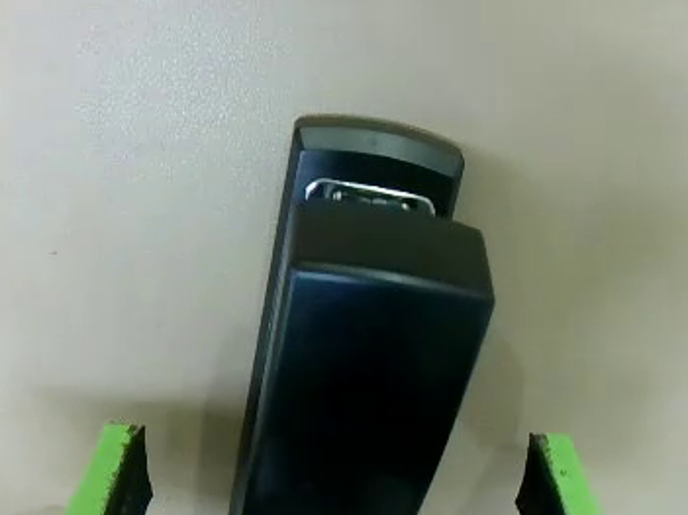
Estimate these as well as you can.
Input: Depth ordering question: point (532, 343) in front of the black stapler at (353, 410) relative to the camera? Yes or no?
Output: No.
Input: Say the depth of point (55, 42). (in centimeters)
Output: 12.6 cm.
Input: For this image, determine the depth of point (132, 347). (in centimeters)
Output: 14.8 cm.
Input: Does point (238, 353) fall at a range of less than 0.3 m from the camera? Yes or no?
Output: Yes.
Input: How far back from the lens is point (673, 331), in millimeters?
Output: 153 mm.
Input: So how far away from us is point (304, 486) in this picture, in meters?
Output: 0.107 m.
